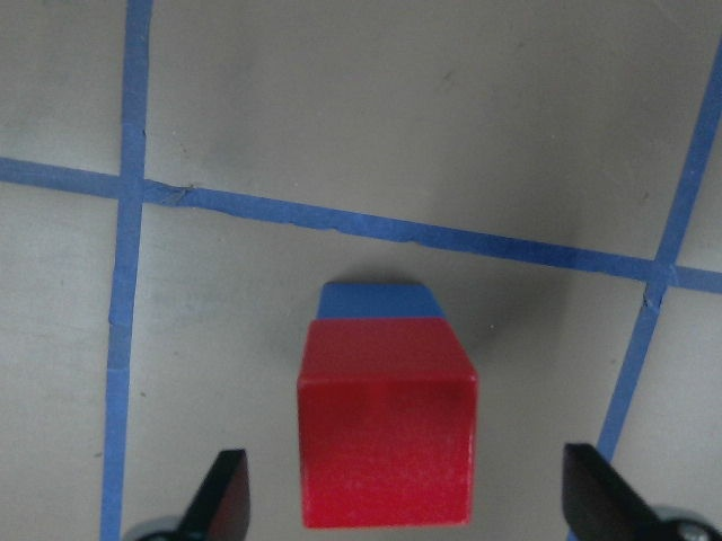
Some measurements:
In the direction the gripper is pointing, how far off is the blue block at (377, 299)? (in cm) 5.9
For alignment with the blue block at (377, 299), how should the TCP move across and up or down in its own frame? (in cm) left: 0.7, up: 4.2
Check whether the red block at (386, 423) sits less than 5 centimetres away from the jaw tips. yes
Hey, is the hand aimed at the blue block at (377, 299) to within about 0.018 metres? no
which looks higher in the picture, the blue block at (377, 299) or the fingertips the blue block at (377, 299)
